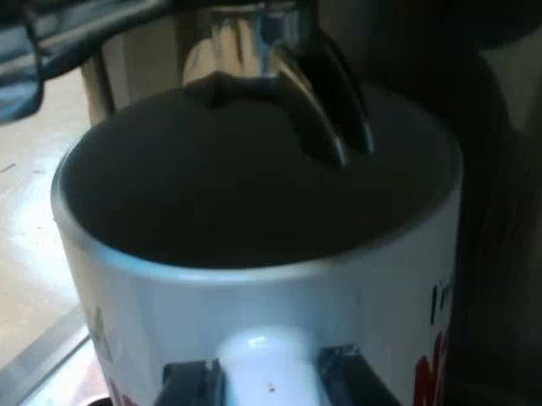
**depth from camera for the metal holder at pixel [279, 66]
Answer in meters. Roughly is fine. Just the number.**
0.13

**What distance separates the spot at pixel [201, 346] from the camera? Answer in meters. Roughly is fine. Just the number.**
0.13

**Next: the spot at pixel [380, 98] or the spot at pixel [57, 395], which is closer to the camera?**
spot at pixel [380, 98]

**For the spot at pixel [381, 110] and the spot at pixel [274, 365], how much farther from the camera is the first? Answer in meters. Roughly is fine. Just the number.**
0.05

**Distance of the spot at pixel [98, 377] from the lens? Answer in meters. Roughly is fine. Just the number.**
0.23

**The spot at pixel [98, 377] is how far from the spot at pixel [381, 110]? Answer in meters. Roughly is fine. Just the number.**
0.13

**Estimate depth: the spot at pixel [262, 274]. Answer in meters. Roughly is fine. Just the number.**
0.12

